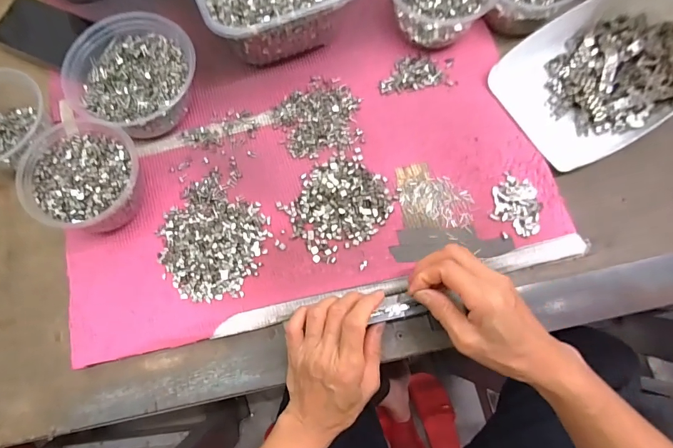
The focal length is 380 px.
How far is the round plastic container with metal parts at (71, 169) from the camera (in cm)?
39.2
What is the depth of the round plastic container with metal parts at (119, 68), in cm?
41.7
